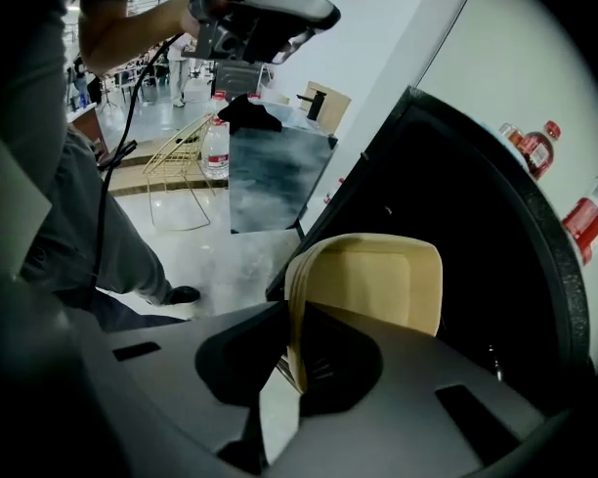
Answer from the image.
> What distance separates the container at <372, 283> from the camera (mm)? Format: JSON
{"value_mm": 156}
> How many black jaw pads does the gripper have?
The gripper has two black jaw pads.
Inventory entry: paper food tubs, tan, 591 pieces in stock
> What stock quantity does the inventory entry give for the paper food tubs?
The entry gives 591 pieces in stock.
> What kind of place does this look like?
It looks like a bright indoor room with white walls and a shiny, pale floor.
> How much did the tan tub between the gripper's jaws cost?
The photo gives no sign of what the tub cost, so I can't tell.
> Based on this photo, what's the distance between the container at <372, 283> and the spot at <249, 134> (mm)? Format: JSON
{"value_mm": 639}
